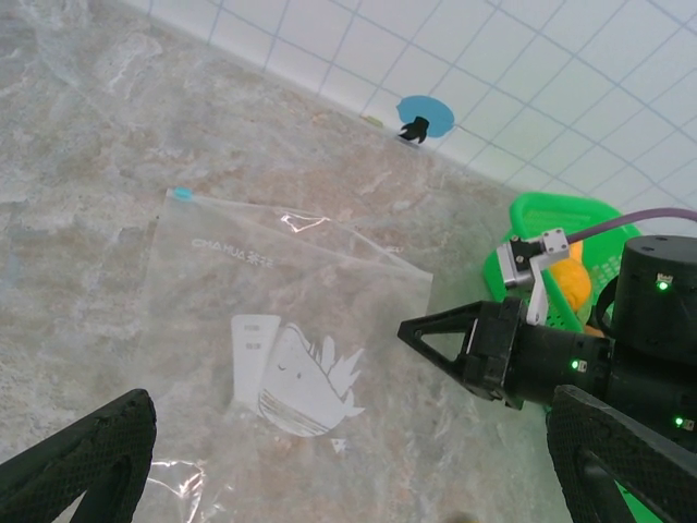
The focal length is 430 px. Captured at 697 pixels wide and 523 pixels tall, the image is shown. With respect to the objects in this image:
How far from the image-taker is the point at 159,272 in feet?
1.13

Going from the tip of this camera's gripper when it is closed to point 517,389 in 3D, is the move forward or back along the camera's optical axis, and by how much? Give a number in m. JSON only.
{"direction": "forward", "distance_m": 0.200}

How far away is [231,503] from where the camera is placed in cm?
28.3

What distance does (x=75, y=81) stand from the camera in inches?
15.89

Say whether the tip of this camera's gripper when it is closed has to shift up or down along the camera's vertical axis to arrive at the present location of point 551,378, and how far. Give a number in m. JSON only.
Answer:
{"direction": "down", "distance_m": 0.043}

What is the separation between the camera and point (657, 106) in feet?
1.92

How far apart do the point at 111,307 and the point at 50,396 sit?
7.0 centimetres

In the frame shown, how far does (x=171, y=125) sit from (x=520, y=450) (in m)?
0.47

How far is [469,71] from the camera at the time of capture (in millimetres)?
563

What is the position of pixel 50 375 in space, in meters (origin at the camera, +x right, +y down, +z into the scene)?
(-0.193, 0.072, 0.274)

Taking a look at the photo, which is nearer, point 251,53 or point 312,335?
point 312,335

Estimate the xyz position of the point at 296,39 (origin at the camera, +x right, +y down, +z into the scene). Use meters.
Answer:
(-0.065, -0.287, 0.544)

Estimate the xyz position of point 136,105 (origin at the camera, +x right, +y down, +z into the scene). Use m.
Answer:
(-0.210, -0.158, 0.423)

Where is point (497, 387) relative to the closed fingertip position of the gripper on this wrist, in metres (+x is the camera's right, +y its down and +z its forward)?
(0.097, 0.048, 0.183)

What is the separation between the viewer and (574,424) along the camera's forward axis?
0.280ft

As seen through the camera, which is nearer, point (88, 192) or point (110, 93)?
point (88, 192)

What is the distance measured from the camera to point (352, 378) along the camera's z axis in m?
0.37

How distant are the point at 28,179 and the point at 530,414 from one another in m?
0.51

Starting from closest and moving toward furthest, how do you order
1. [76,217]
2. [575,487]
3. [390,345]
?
[575,487]
[76,217]
[390,345]

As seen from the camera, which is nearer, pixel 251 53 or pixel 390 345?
pixel 390 345

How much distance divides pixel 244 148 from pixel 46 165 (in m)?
0.18

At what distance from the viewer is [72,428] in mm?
74

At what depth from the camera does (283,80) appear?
0.57m

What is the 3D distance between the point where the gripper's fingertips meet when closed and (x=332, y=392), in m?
0.27

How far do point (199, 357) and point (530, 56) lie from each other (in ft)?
1.74

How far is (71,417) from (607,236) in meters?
0.63

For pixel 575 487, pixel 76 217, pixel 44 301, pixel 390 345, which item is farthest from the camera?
pixel 390 345
